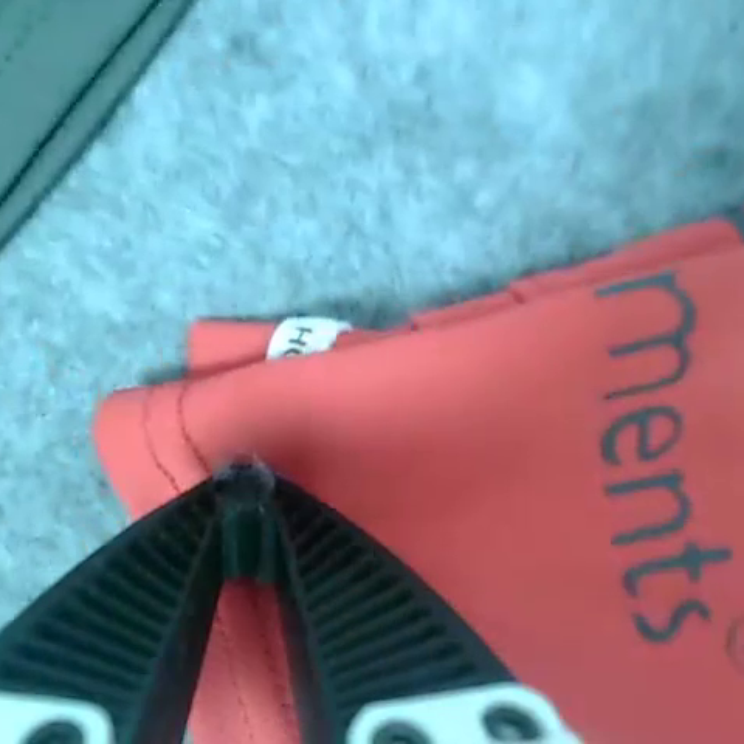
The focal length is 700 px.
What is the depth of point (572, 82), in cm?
11.1
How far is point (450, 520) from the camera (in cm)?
11.7
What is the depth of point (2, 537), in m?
0.131
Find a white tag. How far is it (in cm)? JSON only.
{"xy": [298, 337], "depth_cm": 11.8}
